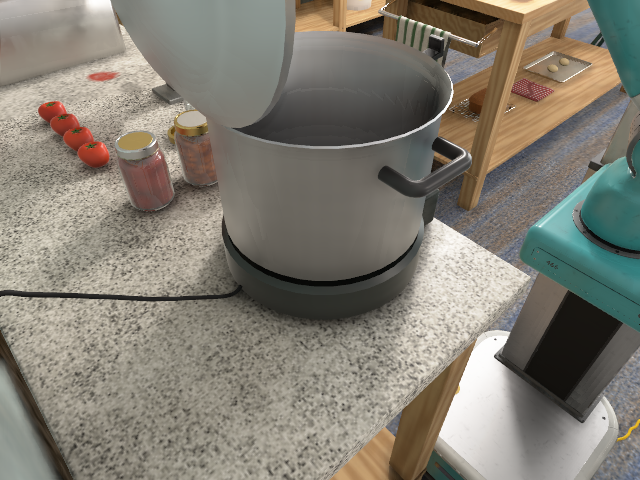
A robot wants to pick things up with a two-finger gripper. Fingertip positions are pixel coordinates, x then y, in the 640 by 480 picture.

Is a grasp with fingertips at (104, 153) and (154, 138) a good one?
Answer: No

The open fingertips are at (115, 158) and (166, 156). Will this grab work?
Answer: Yes

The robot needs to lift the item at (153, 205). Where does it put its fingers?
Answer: [[113, 163], [167, 151]]

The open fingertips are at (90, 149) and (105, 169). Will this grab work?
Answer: Yes

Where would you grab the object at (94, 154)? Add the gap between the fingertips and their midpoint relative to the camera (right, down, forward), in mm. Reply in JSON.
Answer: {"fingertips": [[75, 165], [115, 154]], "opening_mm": 76, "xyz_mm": [-448, -160, 945]}

